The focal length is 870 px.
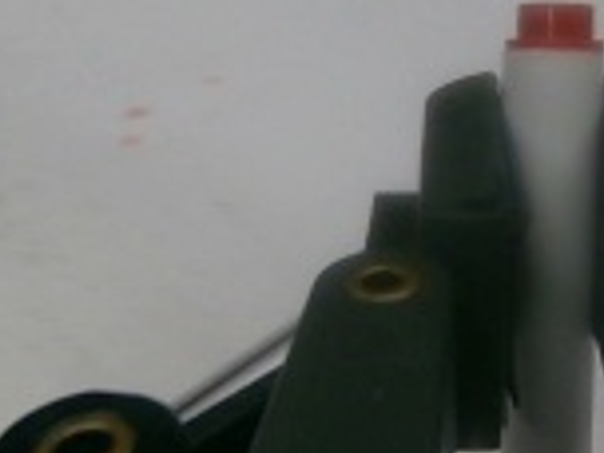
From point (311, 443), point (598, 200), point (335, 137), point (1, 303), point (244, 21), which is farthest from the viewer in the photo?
point (244, 21)

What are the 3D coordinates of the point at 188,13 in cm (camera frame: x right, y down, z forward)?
(-3.6, -6.9, 28.7)

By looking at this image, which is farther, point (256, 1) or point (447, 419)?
point (256, 1)

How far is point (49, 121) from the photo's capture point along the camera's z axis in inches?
9.89

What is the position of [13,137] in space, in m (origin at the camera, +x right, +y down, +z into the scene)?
(-0.075, -0.025, 0.248)

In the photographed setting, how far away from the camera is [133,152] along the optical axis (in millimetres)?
239

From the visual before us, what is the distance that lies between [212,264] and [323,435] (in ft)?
0.497

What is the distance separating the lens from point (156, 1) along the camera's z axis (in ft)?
0.964

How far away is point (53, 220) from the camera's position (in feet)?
0.732

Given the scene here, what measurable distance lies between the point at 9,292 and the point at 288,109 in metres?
0.085

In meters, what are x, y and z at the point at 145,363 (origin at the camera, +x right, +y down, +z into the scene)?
(-0.031, 0.027, 0.190)

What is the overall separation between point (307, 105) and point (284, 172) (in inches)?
1.12

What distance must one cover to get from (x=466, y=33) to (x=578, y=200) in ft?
0.619

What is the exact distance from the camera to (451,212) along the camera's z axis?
0.255 ft

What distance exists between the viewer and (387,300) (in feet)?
0.232

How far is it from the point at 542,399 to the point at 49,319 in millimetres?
132

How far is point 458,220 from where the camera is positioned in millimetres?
77

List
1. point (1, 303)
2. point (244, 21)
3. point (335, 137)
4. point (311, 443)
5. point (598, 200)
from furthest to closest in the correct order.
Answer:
1. point (244, 21)
2. point (335, 137)
3. point (1, 303)
4. point (598, 200)
5. point (311, 443)

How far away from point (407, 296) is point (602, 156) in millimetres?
31

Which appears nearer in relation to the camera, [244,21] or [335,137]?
[335,137]

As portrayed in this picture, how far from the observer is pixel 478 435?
0.082 meters

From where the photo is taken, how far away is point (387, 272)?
74 mm
